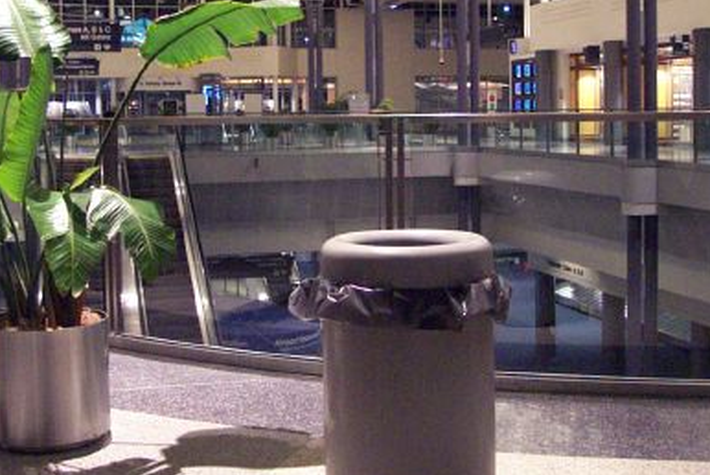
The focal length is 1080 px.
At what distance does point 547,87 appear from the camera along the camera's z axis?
42.7 metres

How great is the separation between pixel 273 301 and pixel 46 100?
2286 mm

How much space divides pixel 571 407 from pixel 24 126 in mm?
2973

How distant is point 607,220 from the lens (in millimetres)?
6725

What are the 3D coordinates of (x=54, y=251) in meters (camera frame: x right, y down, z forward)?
(-1.28, 0.06, 4.59)

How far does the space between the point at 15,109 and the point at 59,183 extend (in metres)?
0.75

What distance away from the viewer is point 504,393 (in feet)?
19.0

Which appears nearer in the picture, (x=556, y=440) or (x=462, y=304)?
(x=462, y=304)

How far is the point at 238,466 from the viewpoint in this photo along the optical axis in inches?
180

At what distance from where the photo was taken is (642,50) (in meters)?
24.2

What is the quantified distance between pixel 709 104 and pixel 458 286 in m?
30.7

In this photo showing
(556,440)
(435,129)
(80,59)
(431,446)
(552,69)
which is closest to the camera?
(431,446)

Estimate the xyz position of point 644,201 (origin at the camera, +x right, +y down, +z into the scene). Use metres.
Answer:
(1.86, -0.23, 6.97)

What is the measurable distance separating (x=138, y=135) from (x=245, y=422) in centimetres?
238

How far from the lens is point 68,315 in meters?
5.09

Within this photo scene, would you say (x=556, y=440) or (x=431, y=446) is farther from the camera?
(x=556, y=440)

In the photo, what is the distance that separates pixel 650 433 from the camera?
503 cm

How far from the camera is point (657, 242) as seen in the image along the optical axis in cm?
642

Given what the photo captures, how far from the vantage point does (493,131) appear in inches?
251

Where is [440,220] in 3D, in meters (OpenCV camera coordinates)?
(0.50, -0.11, 6.39)

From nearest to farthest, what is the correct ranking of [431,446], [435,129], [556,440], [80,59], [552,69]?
[431,446]
[556,440]
[435,129]
[80,59]
[552,69]

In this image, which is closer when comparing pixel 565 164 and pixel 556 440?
pixel 556 440

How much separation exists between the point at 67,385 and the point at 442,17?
70258mm
